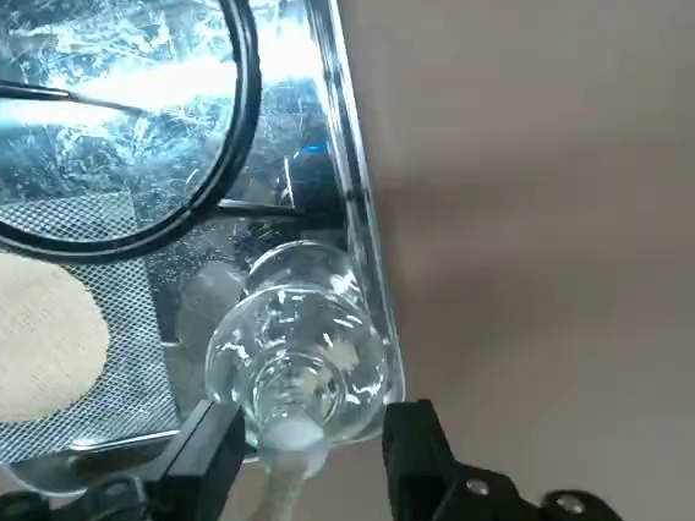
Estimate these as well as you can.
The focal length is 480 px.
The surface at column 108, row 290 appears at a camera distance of 8.9 in.
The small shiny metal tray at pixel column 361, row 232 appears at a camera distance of 8.9 in.
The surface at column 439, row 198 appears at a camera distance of 9.0 in.
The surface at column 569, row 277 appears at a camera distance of 9.5 in.
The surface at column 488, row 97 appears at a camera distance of 8.6 in.
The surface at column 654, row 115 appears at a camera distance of 8.8 in.
